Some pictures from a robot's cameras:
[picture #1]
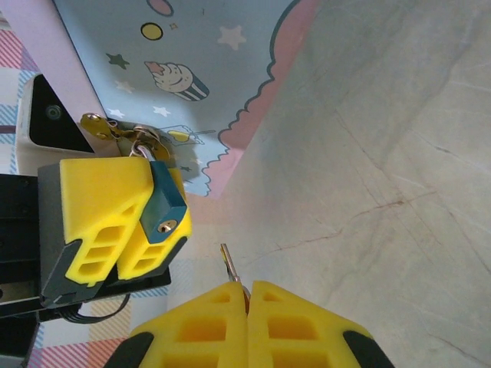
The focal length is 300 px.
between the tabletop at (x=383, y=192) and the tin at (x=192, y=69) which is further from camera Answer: I'd go with the tabletop.
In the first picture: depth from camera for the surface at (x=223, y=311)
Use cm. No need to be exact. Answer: 7 cm, roughly.
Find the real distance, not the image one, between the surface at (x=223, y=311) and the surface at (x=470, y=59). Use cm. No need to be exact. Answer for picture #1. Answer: Close to 10 cm.
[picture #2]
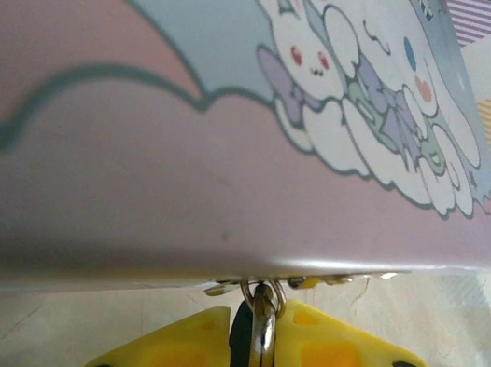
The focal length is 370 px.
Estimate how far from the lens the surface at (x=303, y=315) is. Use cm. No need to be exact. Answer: That's 8 cm.
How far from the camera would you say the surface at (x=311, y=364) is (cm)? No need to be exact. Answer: 7 cm from the camera.
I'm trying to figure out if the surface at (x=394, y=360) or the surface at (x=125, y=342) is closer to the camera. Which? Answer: Pretty sure it's the surface at (x=394, y=360).
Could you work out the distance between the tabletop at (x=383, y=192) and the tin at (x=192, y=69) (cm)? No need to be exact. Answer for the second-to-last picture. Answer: Looks like 8 cm.
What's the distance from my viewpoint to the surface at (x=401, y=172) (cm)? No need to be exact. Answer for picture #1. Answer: I'd say 11 cm.
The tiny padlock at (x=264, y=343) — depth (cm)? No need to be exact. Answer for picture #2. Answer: 7 cm from the camera.
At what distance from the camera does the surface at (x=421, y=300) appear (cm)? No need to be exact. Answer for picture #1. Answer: Depth: 10 cm.
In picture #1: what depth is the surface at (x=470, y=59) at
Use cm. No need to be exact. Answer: Around 9 cm.
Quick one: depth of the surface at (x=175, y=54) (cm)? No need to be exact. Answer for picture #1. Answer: Around 8 cm.
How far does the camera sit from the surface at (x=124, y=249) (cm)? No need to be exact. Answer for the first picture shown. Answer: Maybe 14 cm.
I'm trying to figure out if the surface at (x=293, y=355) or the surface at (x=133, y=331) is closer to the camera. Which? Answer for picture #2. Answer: Going with the surface at (x=293, y=355).
